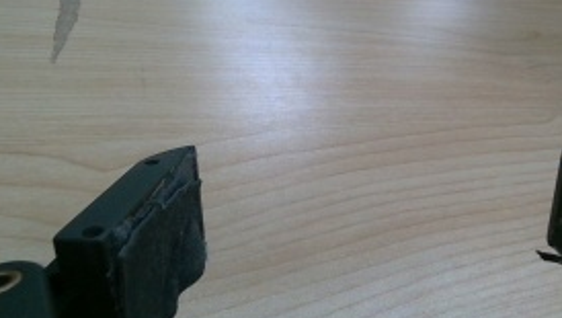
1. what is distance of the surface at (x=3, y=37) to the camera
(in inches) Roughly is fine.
8 inches
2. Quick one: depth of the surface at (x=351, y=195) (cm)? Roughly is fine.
16 centimeters
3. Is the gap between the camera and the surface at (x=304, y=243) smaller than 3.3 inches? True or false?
False
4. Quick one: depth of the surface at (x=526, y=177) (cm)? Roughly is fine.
19 centimeters
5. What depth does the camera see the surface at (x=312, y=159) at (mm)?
176 millimeters
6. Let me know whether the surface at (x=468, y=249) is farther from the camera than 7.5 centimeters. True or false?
True
